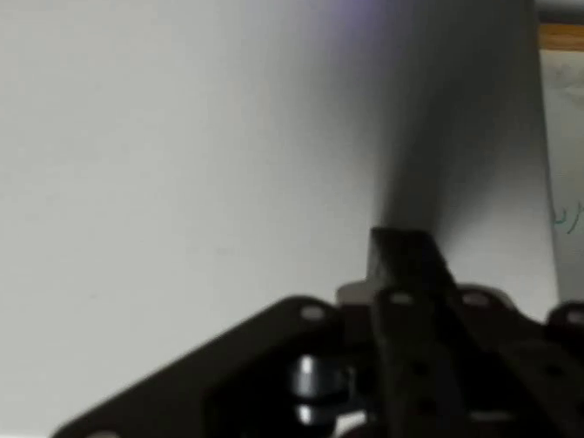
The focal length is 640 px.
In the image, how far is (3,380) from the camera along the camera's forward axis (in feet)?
0.603

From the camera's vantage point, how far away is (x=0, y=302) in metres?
0.182

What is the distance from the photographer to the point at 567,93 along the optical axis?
1272 millimetres

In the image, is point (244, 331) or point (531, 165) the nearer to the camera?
point (244, 331)

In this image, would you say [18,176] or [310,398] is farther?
[18,176]

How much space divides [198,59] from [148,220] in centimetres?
4.6

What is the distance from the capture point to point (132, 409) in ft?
0.304

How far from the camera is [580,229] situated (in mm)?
1232

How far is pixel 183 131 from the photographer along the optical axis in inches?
6.82

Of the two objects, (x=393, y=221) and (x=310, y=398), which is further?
(x=393, y=221)

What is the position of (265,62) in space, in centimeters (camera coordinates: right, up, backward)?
(-0.7, 4.2, -16.9)

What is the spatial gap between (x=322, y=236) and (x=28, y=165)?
0.085 m

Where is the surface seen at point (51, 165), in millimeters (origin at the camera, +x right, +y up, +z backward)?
(-68, 15, -178)

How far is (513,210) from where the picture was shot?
16.6cm

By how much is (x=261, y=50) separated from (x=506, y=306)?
0.296 feet

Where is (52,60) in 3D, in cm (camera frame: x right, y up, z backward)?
(-6.6, 4.4, -17.5)

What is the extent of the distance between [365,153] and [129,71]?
68 mm

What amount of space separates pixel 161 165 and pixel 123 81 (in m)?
0.025

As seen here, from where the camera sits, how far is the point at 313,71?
16.8cm

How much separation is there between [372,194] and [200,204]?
0.047 meters

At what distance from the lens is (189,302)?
0.177 m
